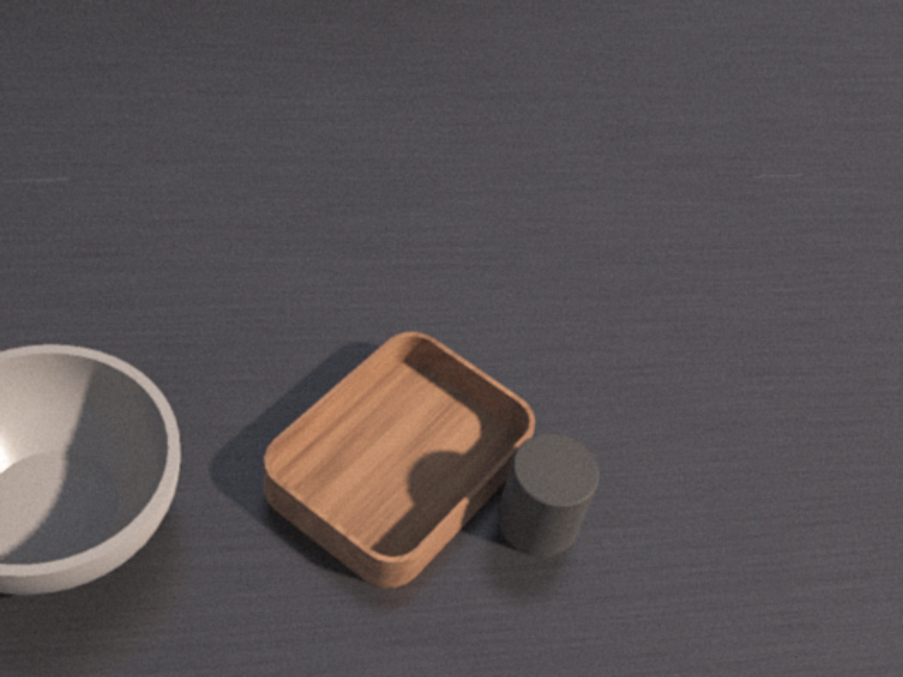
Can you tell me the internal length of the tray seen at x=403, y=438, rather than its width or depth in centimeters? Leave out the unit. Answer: 8.8
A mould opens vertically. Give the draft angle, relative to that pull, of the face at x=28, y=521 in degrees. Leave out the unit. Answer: 90
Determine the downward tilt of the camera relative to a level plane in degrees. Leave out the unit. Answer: 50
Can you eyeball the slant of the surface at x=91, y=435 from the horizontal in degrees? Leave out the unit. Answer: 40
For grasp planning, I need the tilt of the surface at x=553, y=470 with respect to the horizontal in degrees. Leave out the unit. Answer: 0
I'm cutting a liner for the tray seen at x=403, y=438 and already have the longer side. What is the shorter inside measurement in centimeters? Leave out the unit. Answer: 6.5
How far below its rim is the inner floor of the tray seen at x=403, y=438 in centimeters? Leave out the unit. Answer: 1.6
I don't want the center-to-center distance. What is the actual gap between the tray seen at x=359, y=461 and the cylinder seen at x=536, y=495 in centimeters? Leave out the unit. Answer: 0.4
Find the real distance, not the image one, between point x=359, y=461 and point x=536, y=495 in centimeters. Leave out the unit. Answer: 7.6
